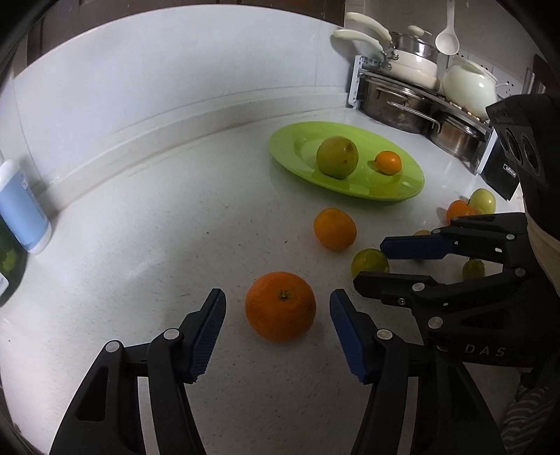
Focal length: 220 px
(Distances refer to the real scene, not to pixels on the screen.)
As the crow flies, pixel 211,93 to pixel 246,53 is 10.1 cm.
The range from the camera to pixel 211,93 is 29.4 cm.
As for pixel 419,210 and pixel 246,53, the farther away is pixel 246,53.
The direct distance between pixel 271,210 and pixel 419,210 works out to 17.5 cm.
